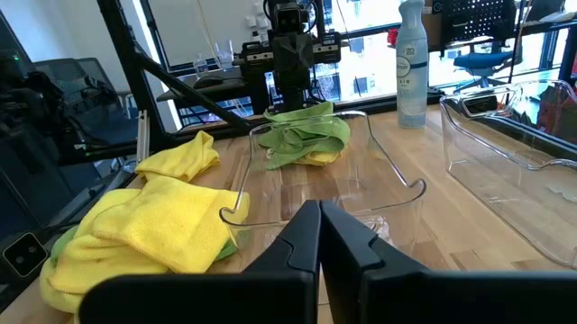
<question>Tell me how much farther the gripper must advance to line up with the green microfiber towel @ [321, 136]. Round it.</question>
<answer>16 in</answer>
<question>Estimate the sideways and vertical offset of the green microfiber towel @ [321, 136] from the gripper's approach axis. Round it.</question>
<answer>1 in right, 3 in down</answer>
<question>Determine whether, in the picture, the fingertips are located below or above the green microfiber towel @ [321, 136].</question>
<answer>below</answer>
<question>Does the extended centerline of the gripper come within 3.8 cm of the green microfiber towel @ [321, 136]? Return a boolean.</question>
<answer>false</answer>
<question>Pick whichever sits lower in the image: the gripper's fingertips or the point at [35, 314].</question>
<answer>the point at [35, 314]</answer>
